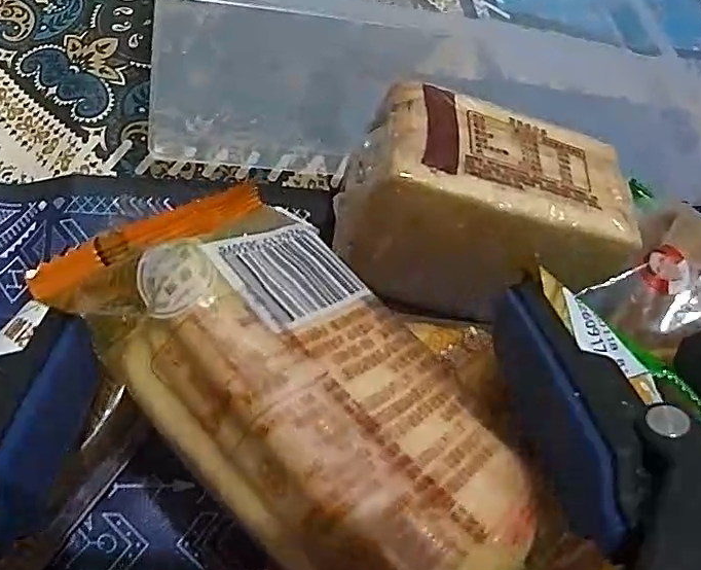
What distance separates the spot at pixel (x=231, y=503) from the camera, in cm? 9.3 centimetres.
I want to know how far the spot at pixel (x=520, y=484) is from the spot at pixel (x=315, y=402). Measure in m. 0.034 metres.
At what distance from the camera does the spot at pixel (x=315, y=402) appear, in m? 0.091 metres.
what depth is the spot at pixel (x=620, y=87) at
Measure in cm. 16.8 centimetres.
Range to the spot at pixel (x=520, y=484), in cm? 9.2 centimetres.
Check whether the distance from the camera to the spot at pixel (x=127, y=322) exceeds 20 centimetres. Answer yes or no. No.
